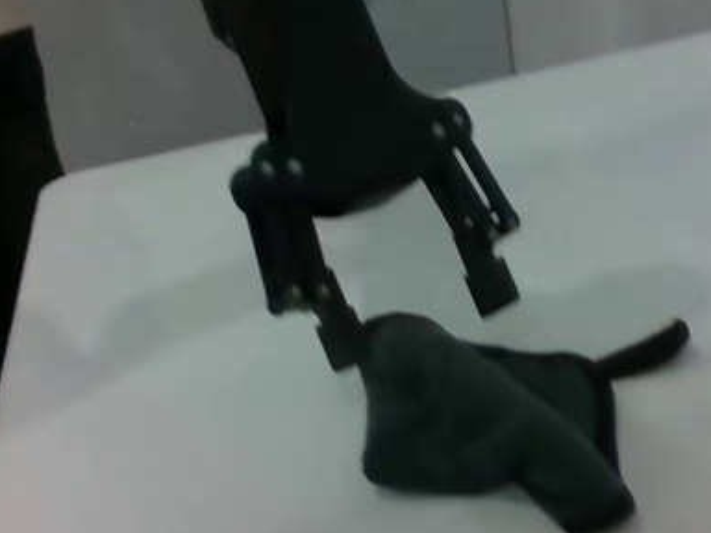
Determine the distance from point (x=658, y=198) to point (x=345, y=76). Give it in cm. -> 26.1
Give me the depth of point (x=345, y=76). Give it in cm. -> 37.2
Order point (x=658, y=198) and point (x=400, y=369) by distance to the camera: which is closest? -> point (x=400, y=369)
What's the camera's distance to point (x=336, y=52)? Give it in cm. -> 37.2
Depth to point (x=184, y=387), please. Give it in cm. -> 49.3
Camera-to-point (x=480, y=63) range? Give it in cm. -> 203.1
